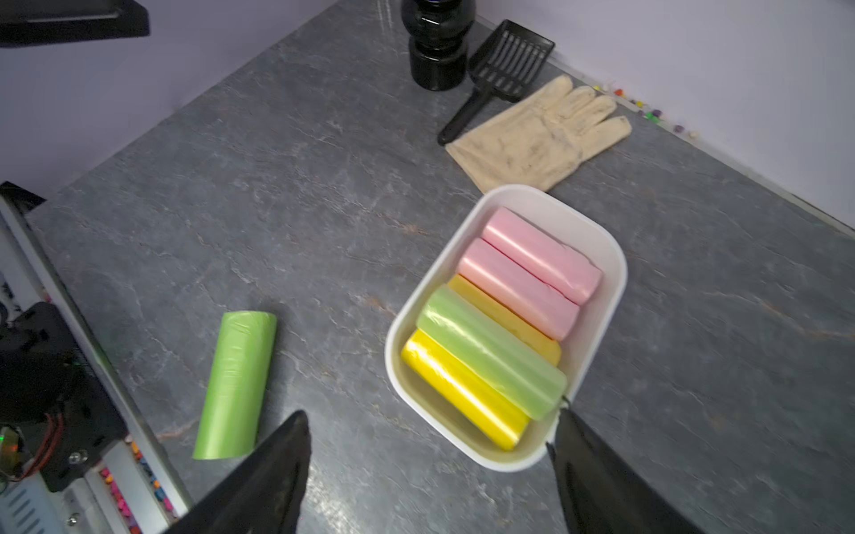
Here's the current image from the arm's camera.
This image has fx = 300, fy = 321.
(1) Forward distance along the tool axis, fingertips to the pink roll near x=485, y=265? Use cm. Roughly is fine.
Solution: 22 centimetres
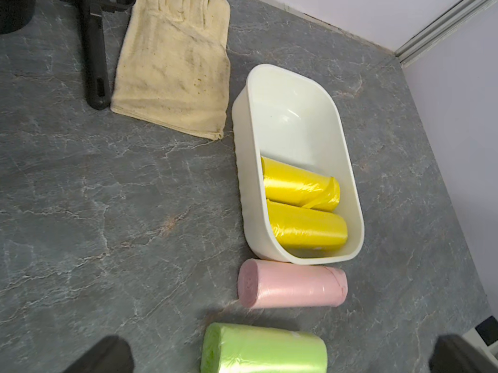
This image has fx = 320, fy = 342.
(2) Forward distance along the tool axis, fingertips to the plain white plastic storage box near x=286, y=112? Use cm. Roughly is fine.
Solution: 43 centimetres
